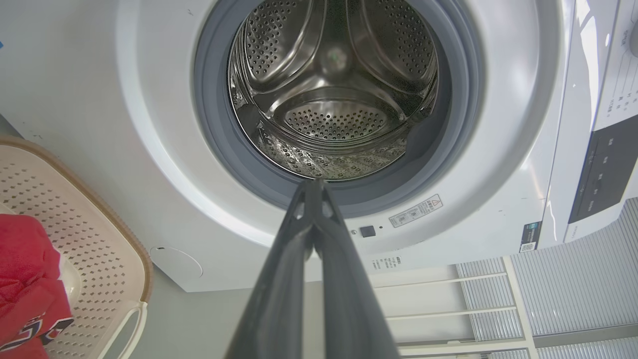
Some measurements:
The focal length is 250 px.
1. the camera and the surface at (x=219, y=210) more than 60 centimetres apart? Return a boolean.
false
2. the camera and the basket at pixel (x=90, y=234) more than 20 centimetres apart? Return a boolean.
true
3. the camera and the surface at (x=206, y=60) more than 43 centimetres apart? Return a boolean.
false
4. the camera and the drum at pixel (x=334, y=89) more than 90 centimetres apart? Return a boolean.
false
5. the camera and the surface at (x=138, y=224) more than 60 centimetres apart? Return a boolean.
false
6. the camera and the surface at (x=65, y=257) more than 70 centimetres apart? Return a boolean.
false
